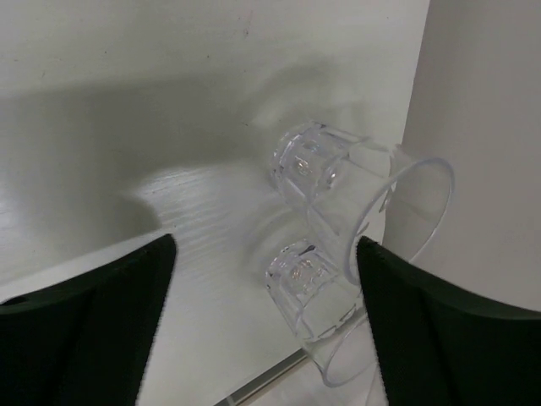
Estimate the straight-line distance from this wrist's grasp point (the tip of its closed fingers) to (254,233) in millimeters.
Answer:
45

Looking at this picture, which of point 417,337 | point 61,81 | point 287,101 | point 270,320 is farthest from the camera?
point 270,320

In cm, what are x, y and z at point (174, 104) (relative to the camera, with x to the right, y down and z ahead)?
(-4.2, -3.9, 13.3)

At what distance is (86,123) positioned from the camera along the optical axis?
119 mm

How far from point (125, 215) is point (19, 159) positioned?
4.3 centimetres

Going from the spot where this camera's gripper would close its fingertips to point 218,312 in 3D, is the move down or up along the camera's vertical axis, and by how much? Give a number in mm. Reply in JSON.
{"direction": "down", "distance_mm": 52}

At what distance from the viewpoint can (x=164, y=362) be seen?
0.203m

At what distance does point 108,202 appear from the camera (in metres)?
0.137

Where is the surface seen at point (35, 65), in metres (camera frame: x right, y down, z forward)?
(-0.076, -0.042, 0.103)

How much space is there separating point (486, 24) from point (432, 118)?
0.206 feet

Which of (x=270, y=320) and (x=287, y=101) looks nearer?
(x=287, y=101)

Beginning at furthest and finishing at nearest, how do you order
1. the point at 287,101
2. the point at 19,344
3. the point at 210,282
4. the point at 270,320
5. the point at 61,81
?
the point at 270,320
the point at 210,282
the point at 287,101
the point at 61,81
the point at 19,344

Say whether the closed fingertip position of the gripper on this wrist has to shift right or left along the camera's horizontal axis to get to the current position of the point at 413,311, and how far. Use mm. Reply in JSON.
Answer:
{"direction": "right", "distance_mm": 42}

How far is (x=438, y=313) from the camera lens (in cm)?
7.3

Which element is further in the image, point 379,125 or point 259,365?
point 259,365

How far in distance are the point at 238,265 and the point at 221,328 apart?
5.2cm

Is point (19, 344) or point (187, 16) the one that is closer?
point (19, 344)

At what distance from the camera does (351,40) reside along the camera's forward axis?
0.168m

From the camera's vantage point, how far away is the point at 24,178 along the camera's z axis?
116mm

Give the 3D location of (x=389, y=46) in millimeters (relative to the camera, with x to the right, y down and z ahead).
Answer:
(62, -86, 184)

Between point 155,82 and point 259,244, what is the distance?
110 millimetres

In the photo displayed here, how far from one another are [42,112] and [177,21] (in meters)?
0.056

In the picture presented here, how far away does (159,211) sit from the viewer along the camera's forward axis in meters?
0.152

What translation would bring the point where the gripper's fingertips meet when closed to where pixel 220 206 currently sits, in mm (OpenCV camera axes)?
(-24, -16, 22)

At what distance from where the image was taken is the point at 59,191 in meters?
0.124

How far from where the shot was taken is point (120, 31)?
0.111 metres

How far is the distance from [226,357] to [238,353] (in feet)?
0.036
